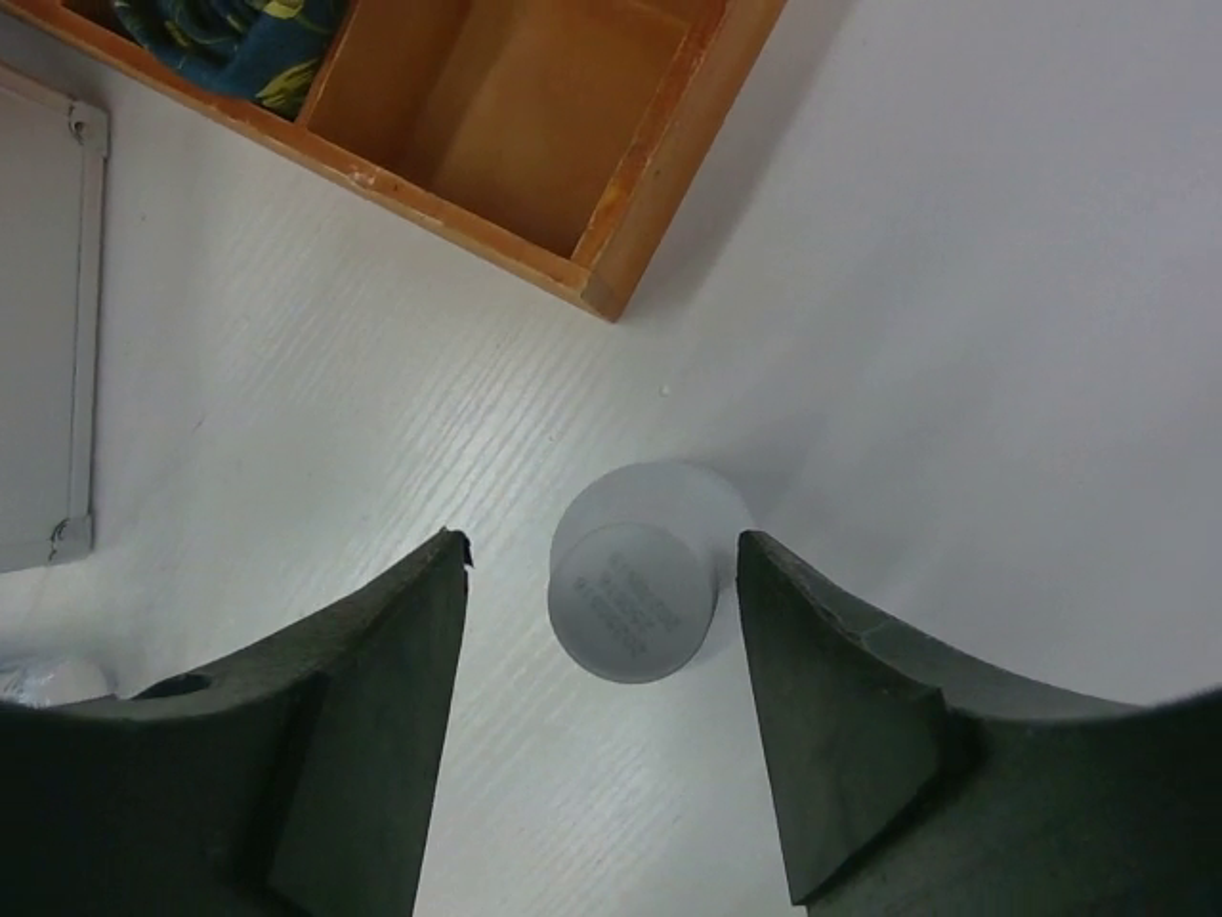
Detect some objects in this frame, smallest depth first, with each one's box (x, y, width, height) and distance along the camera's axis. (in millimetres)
1. white cylindrical container: [548, 462, 204, 222], 126 mm
2. dark blue patterned cloth: [111, 0, 233, 117], 183 mm
3. wooden box: [0, 0, 785, 319], 225 mm
4. white rectangular board: [0, 65, 109, 508], 237 mm

